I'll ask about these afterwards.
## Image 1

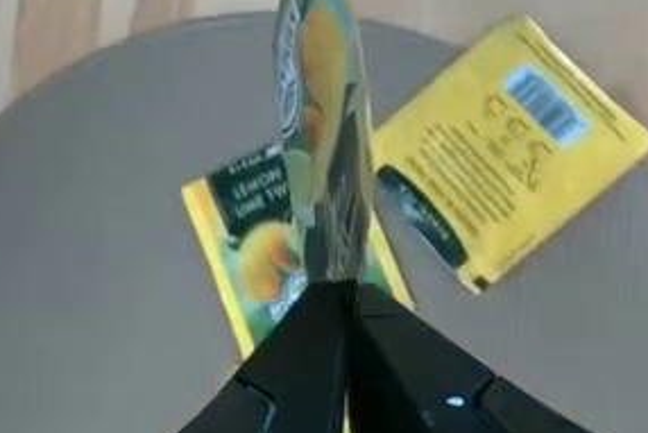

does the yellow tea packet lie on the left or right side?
Right.

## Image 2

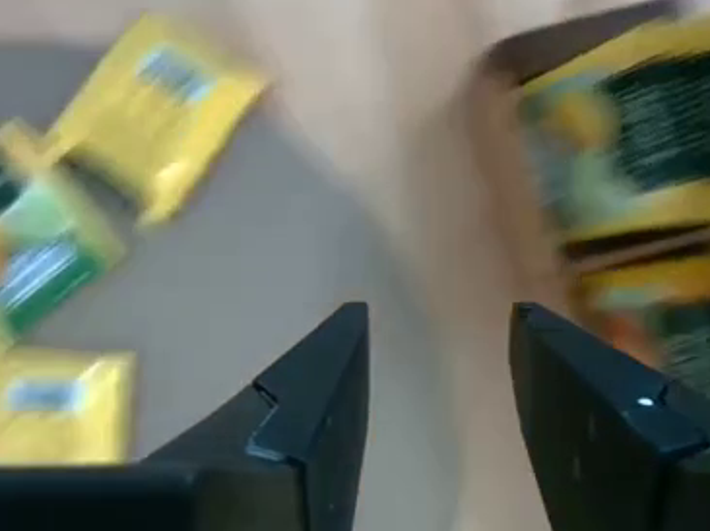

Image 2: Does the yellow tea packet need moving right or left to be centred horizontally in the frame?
Right.

